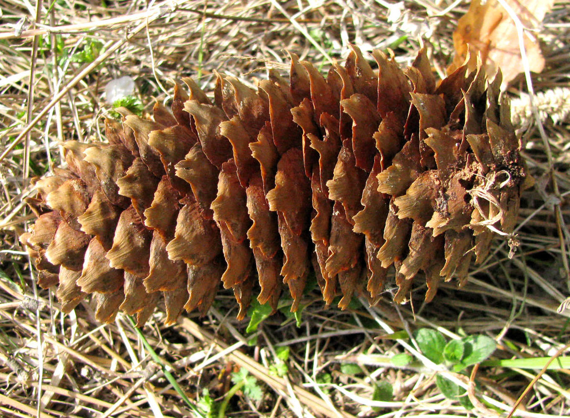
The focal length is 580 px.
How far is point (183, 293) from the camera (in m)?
0.12
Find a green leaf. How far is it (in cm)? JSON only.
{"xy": [477, 349], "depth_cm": 13.4}
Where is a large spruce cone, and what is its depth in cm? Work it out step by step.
Pixel: (284, 190)
Edges: (21, 238), (517, 149)
Apparent span = √((517 - 21)² + (238 - 149)²) = 504 px
Physical span ≈ 10.0 cm
Depth = focal length × physical span / apparent span = 580 × 10.0 / 504 = 11.5 cm
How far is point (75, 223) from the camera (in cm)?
11.7
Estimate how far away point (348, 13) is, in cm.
16.3
